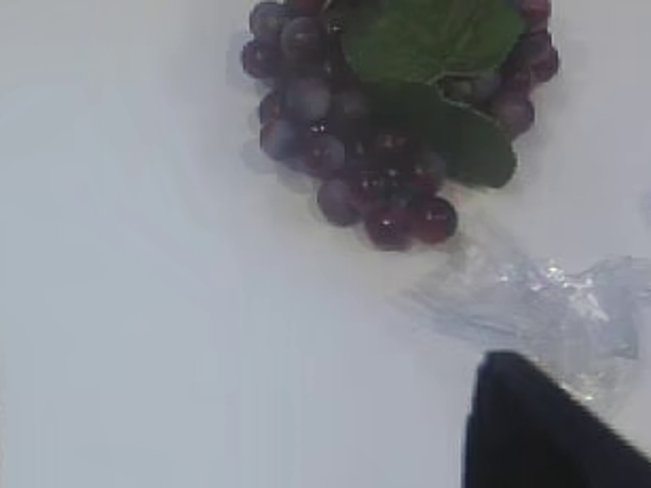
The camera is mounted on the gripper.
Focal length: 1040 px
pixel x=647, y=303 depth estimate: 42 centimeters.
lens-to-pixel x=7, y=210 distance: 42 centimeters.
pixel x=413, y=24 vs pixel x=573, y=421 depth delta: 30 centimeters.
pixel x=212, y=36 vs pixel x=324, y=442 closest: Pixel x=324, y=442.
